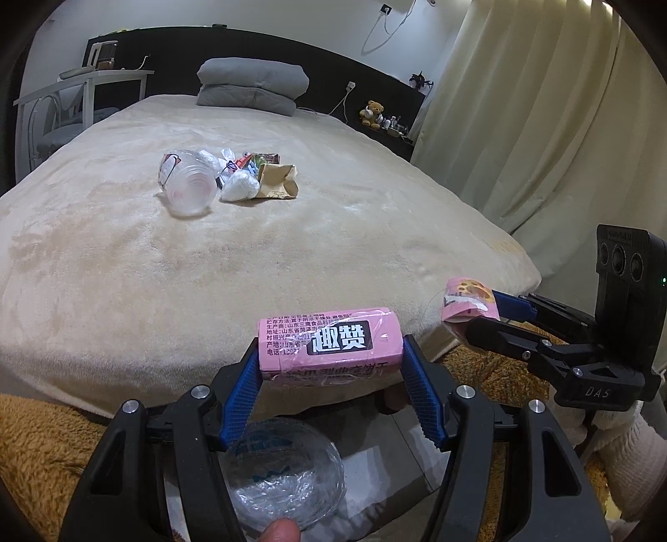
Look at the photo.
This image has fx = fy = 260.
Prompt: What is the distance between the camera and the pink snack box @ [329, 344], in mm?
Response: 104 mm.

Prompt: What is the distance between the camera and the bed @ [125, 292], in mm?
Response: 181 mm.

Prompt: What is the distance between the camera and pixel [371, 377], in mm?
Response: 115 mm.

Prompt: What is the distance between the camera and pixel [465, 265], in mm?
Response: 455 mm.

